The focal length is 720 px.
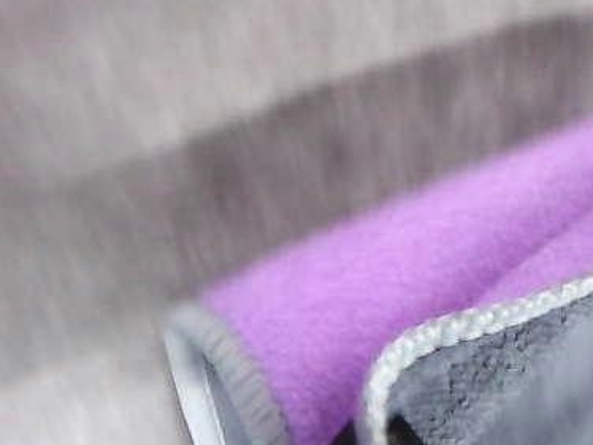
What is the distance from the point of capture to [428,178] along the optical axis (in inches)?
6.70

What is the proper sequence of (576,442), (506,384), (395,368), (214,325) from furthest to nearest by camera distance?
(576,442) > (506,384) > (214,325) > (395,368)

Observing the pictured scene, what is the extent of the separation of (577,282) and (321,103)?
7.0 cm

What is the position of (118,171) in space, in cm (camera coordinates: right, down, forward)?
(-3.2, -0.9, 13.4)

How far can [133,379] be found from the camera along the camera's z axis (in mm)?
144

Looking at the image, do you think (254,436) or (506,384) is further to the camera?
(506,384)

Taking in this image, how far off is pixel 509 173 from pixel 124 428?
10.8 centimetres

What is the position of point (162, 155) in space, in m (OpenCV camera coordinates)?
(-0.024, -0.012, 0.137)

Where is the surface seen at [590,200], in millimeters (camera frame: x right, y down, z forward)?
(77, -6, 182)

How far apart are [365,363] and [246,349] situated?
23mm

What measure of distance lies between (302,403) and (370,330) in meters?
0.025

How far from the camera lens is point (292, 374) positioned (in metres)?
0.128

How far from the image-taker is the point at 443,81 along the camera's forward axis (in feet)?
0.545

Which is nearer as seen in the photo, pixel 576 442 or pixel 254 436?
pixel 254 436

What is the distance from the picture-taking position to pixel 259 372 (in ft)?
0.413

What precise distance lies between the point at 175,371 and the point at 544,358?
0.109 metres

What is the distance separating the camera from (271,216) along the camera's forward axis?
15.1 cm

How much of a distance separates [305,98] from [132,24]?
1.43 inches

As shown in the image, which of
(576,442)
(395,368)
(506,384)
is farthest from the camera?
(576,442)

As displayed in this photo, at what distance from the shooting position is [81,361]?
5.42 inches

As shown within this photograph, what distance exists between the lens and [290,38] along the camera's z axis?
145 mm

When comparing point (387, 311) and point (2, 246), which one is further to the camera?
point (387, 311)

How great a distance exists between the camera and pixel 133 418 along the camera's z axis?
14.5 centimetres
